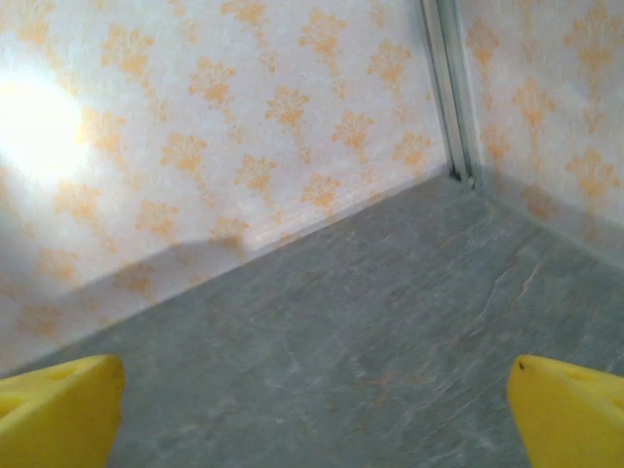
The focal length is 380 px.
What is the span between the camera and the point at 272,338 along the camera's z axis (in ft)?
1.250

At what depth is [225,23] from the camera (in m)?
0.420

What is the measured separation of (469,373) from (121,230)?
1.427ft

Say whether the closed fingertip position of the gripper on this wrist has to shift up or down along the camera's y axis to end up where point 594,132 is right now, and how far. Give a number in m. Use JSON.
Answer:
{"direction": "up", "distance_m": 0.122}

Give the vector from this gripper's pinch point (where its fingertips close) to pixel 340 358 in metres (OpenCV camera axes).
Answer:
(0.021, 0.075, 0.237)

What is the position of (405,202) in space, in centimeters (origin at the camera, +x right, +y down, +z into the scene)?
(11.8, -3.8, 50.7)

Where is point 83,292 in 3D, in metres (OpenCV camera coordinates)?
(-0.316, 0.083, 0.513)

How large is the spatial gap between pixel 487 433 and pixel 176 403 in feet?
0.876

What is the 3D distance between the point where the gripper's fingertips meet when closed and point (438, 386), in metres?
0.219

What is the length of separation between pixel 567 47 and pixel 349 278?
11.38 inches

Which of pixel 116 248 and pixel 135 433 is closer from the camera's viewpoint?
pixel 135 433

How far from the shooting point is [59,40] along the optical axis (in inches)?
15.36

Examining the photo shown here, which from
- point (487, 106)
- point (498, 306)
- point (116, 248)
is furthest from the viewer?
point (116, 248)

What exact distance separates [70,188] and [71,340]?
21.9 cm

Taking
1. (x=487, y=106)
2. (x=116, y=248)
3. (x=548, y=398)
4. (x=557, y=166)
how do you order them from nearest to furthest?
(x=548, y=398)
(x=557, y=166)
(x=487, y=106)
(x=116, y=248)

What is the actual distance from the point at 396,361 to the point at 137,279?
0.380m

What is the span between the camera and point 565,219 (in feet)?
1.391

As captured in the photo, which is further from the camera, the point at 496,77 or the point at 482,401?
the point at 496,77

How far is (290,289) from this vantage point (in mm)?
437

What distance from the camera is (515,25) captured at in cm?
36.5

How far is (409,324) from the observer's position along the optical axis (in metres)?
0.334

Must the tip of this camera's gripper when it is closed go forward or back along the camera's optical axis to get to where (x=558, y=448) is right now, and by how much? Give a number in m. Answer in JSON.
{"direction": "back", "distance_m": 0.017}

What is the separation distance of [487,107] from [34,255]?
23.54 inches

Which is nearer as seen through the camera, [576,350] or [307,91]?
[576,350]

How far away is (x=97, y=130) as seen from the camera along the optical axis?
17.09 inches

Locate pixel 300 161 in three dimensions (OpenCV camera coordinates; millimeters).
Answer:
(-20, -93, 511)

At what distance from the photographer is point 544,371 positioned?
8.1cm
